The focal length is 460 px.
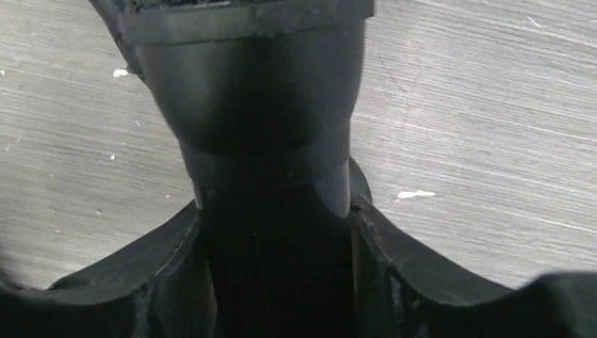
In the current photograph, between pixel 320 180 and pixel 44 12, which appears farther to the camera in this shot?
pixel 44 12

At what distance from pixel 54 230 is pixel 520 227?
0.363m

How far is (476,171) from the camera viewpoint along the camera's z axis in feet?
1.137

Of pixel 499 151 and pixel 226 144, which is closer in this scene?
pixel 226 144

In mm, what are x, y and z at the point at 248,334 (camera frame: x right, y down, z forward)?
(-12, 41, 118)

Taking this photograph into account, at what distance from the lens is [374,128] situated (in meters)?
0.334

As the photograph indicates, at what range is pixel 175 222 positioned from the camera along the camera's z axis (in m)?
0.108

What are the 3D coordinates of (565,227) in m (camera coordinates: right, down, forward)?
(0.208, 0.045, 0.363)

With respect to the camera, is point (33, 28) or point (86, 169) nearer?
point (33, 28)

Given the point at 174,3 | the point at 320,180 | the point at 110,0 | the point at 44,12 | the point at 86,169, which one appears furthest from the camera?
the point at 86,169

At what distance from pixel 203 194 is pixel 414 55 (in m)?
0.250

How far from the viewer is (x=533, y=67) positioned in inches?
12.65

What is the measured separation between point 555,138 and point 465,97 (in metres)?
0.076

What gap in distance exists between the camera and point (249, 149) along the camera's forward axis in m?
0.093

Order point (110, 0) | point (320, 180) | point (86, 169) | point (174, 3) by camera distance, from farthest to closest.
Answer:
point (86, 169), point (110, 0), point (320, 180), point (174, 3)

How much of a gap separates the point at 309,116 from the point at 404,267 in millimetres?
33

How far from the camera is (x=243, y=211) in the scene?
10.2 centimetres

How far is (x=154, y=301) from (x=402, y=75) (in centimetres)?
28.3

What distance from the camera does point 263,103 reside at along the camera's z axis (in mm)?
87

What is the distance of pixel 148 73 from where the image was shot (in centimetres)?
9.3

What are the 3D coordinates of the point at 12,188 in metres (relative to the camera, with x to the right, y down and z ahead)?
(-0.217, 0.014, 0.346)

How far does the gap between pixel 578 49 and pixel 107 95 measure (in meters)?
0.333

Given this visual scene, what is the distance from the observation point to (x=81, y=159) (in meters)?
0.339
